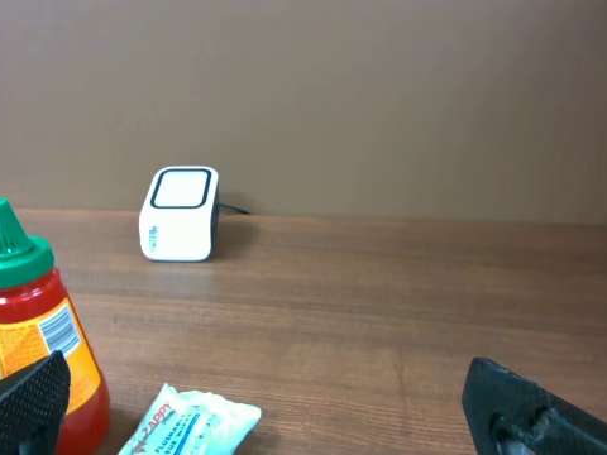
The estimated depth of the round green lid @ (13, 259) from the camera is 22.0 centimetres.
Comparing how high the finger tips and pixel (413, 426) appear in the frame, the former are higher.
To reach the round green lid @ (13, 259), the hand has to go left.
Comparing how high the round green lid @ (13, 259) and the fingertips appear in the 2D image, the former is higher.
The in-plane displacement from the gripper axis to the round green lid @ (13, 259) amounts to 13.7 centimetres left and 3.7 centimetres down.
